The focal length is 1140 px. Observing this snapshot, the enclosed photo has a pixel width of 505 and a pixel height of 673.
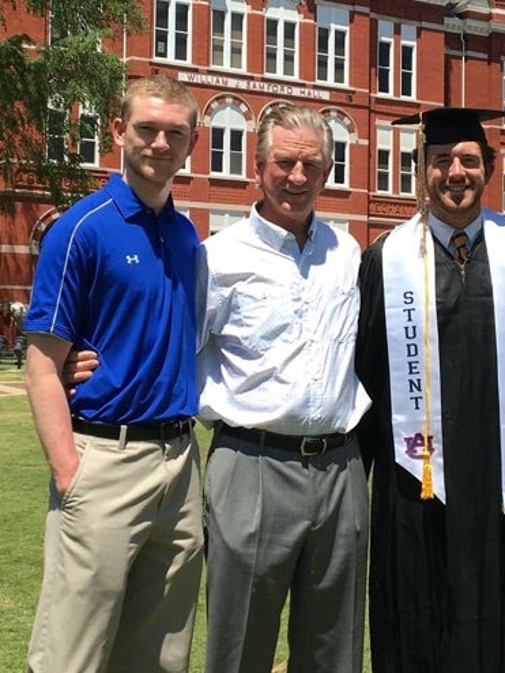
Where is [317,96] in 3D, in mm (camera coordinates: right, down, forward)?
(2380, -8772, 40866)

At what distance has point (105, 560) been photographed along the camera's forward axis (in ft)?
10.0

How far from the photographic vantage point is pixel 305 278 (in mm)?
3410

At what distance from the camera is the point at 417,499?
11.7 ft

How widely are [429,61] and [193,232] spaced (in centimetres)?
4220

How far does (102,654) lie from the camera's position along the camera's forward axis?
3.11 m

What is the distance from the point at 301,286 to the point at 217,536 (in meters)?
0.76

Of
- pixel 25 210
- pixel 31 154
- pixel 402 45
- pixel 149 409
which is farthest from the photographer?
pixel 402 45

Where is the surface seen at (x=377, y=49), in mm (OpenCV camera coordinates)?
(4812, -11025, 42854)

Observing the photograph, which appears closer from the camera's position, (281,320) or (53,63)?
(281,320)

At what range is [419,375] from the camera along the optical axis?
3.56 m

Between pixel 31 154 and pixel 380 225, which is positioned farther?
pixel 380 225

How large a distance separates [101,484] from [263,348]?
626 mm

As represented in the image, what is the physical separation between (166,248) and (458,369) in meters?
1.01

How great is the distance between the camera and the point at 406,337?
11.7ft

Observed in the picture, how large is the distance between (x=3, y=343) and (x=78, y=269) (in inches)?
1068

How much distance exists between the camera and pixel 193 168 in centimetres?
3844

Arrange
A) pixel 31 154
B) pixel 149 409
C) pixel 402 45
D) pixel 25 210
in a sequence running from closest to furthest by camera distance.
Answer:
1. pixel 149 409
2. pixel 31 154
3. pixel 25 210
4. pixel 402 45

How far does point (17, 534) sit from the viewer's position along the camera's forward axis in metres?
7.96

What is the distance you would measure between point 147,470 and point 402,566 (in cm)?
96

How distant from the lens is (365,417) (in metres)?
3.66

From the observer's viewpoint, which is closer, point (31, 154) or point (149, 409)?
point (149, 409)

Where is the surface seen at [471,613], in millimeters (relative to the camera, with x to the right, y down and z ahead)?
(666, 835, 3505)
